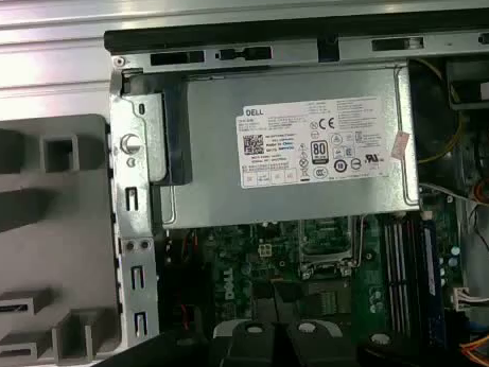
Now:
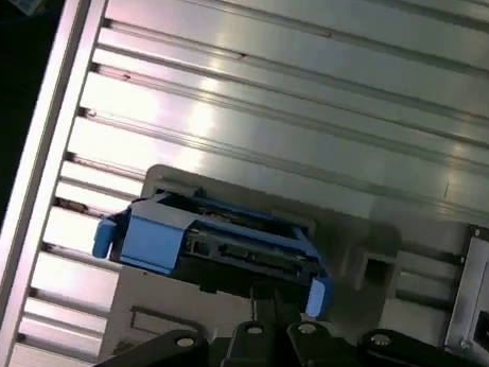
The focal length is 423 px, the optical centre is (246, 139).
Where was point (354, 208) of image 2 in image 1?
[58, 110]
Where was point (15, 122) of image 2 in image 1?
out of view
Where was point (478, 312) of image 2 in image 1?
hidden
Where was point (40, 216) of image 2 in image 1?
out of view
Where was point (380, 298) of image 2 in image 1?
[102, 181]
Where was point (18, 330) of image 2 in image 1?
out of view
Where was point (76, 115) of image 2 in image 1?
out of view
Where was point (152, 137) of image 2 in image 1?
out of view
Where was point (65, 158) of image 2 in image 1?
out of view
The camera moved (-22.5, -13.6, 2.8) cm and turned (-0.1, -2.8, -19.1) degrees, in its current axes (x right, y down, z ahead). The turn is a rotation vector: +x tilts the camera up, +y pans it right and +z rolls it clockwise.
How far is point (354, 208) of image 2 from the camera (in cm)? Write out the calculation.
Same point in image 1: (58, 110)
Lens distortion: small
Corrected for the turn = (58, 110) rotated by (0.1, 2.8, 19.1) degrees = (101, 54)
Parallax in x = 101 - 354 = -253 px
Pixels from centre = 101 - 246 = -145 px
Depth = (focal length * move right - pixels from centre * move ahead) / parallax = (423 * (-22.5) - (-145) * 2.8) / (-253) = (-9517.5 - (-406)) / (-253) = -9111.5 / (-253) = 36.0 cm
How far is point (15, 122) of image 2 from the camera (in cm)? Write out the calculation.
Same point in image 1: out of view, so can't triangulate
Depth by eye: about 120.4 cm
